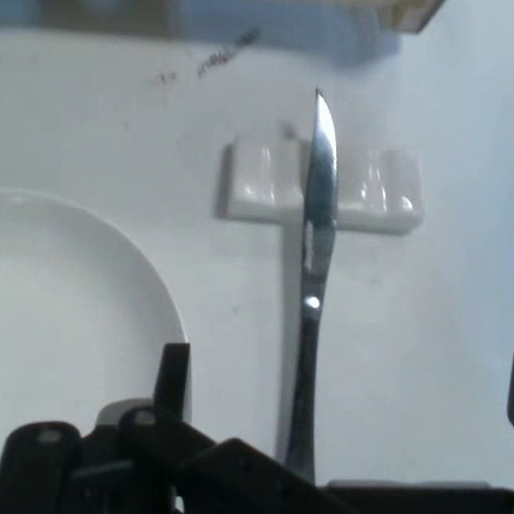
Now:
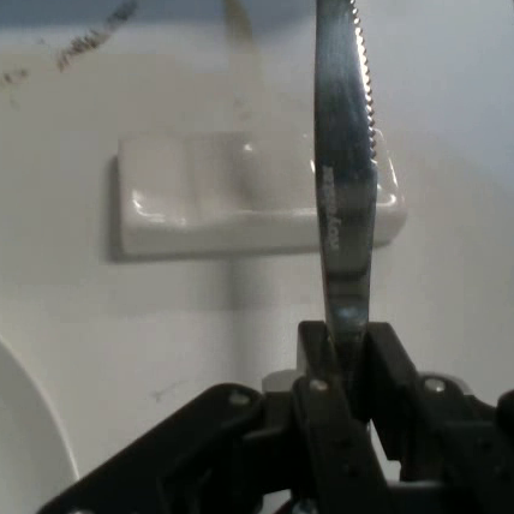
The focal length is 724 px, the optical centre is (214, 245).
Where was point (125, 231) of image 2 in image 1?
[231, 198]
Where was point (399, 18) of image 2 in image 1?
[449, 66]
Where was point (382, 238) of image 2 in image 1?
[402, 228]
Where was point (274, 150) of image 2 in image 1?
[339, 159]
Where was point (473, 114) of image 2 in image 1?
[489, 148]
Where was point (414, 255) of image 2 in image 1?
[424, 244]
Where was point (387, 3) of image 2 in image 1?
[442, 52]
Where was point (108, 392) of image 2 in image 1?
[206, 302]
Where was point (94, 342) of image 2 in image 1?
[200, 269]
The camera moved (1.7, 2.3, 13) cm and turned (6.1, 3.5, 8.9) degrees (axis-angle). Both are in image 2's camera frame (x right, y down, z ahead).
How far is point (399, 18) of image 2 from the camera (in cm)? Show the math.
In image 1: (449, 66)
Lens distortion: small
With the camera's turn undone = (449, 66) rotated by (-6.1, -3.5, -8.9) degrees = (373, 119)
Shift in y = 119 - 18 = 101 px
Pixels from centre = 119 - 245 = -126 px
Depth = (focal length · move down - pixels from centre · move ahead) / shift = (724 · 2.3 - (-126) · 13) / 101 = (1665.2 - (-1638)) / 101 = 3303.2 / 101 = 32.7 cm
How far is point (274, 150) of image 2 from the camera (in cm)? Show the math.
In image 1: (339, 159)
Lens distortion: small
With the camera's turn undone = (339, 159) rotated by (-6.1, -3.5, -8.9) degrees = (285, 222)
Shift in y = 222 - 150 = 72 px
Pixels from centre = 222 - 245 = -23 px
Depth = (focal length · move down - pixels from centre · move ahead) / shift = (724 · 2.3 - (-23) · 13) / 72 = (1665.2 - (-299)) / 72 = 1964.2 / 72 = 27.3 cm
